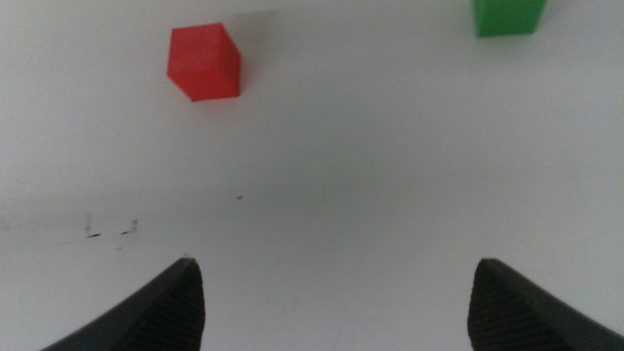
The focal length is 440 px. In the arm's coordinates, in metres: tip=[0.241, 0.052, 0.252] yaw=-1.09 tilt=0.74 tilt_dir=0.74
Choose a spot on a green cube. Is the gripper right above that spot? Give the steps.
Green cube: pixel (505, 18)
Spot straight below the gripper: (392, 325)
Gap right in the picture: about 0.111 m
Gap up in the picture: about 0.247 m
Picture right, in the arm's axes = (cos(yaw), sin(yaw)) = (cos(-1.09), sin(-1.09)) = (0.462, -0.887)
Picture up, in the arm's axes = (-sin(yaw), cos(yaw)) = (0.887, 0.462)
Move = gap right * picture right + gap up * picture up = 0.111 * (0.462, -0.887) + 0.247 * (0.887, 0.462) = (0.270, 0.016) m
Goal = tip + move = (0.241, 0.052) + (0.270, 0.016) = (0.511, 0.068) m
Length of the move = sqrt(0.270^2 + 0.016^2) = 0.270 m
Lined up (within 0.02 m)? 0.270 >= 0.02, so no
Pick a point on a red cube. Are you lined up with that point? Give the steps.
Red cube: pixel (205, 55)
Spot straight below the gripper: (392, 325)
Gap right in the picture: about -0.148 m
Gap up in the picture: about 0.226 m
Picture right, in the arm's axes = (cos(yaw), sin(yaw)) = (cos(-1.09), sin(-1.09)) = (0.462, -0.887)
Picture up, in the arm's axes = (-sin(yaw), cos(yaw)) = (0.887, 0.462)
Move = gap right * picture right + gap up * picture up = -0.148 * (0.462, -0.887) + 0.226 * (0.887, 0.462) = (0.132, 0.236) m
Goal = tip + move = (0.241, 0.052) + (0.132, 0.236) = (0.373, 0.288) m
Length of the move = sqrt(0.132^2 + 0.236^2) = 0.270 m
Lined up (within 0.02 m)? 0.270 >= 0.02, so no
